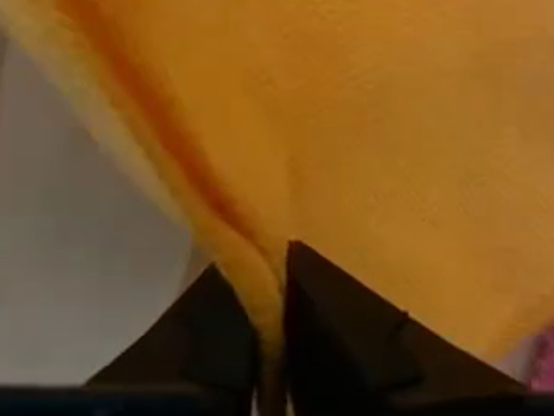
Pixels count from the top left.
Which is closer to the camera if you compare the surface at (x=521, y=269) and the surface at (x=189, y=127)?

The surface at (x=189, y=127).

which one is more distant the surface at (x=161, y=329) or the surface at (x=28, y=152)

The surface at (x=28, y=152).

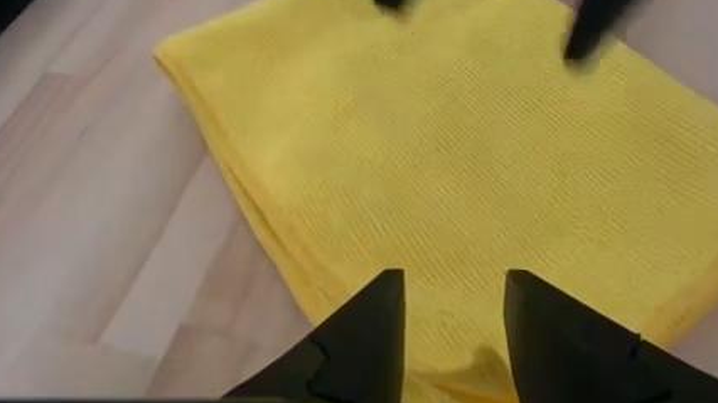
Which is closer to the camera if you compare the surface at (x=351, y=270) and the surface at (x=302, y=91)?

The surface at (x=351, y=270).

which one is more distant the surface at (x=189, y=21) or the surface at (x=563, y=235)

The surface at (x=189, y=21).

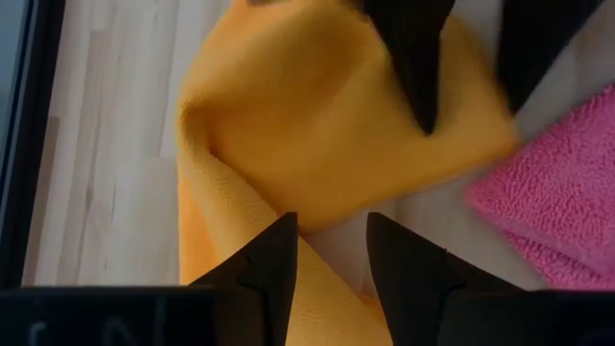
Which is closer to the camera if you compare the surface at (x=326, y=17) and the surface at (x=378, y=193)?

The surface at (x=326, y=17).

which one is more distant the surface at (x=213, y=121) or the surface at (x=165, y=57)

The surface at (x=165, y=57).

